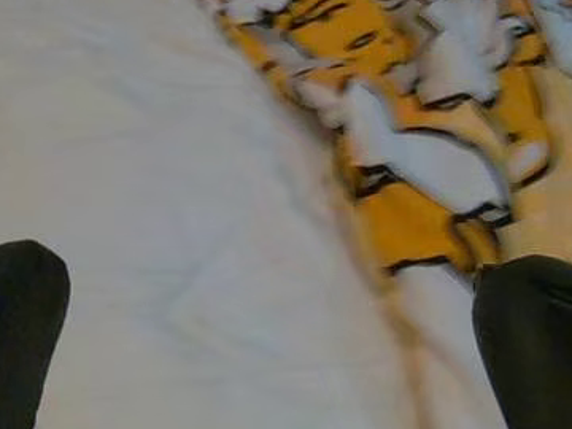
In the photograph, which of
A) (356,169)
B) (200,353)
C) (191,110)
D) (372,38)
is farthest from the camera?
(372,38)

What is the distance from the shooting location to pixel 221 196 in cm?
40.3

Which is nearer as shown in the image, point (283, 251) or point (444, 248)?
point (444, 248)

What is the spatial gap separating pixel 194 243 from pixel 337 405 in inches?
4.86

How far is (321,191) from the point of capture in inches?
16.28

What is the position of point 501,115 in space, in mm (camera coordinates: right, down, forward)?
(135, -63, 428)

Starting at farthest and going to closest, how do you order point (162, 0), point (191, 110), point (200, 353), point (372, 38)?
point (162, 0) → point (372, 38) → point (191, 110) → point (200, 353)

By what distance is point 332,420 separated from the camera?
0.302m

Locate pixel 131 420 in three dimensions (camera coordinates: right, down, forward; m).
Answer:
(-0.070, 0.094, 0.288)

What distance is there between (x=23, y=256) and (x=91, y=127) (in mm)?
372

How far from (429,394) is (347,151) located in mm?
139

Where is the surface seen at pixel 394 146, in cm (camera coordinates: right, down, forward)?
(6.0, -3.8, 37.4)

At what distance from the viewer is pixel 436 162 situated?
1.205ft

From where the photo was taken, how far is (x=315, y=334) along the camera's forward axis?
0.334 metres

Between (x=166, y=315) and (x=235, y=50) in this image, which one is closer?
(x=166, y=315)

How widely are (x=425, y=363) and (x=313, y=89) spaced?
204mm

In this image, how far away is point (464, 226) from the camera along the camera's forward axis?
332 millimetres

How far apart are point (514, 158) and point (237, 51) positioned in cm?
24.4

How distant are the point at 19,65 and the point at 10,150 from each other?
0.111 meters

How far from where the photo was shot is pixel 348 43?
52.6 centimetres

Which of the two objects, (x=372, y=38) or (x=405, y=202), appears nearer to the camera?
(x=405, y=202)

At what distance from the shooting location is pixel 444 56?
46.9cm

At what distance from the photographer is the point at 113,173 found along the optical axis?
409 mm
